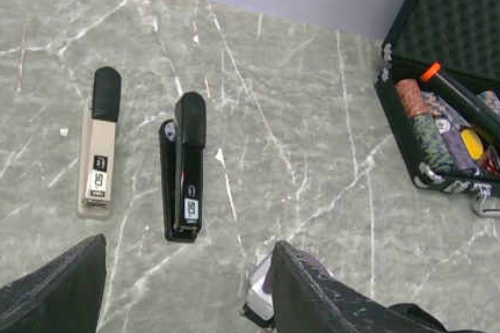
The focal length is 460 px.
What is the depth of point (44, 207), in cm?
42.5
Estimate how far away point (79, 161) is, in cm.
46.4
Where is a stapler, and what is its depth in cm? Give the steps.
Position in the image: (103, 111)
Opposite edges: (92, 218), (105, 67)
Size in the image = sqrt((105 - 92)^2 + (218 - 67)^2) = 152 px
Real size: about 15.2 cm
Depth = focal length * real size / size in the image = 460 * 15.2 / 152 = 46.0 cm
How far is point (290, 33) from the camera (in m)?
0.719
